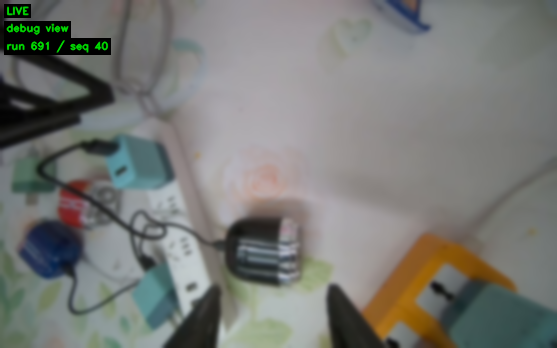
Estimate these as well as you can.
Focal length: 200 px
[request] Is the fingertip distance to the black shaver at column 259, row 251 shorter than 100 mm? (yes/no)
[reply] Yes
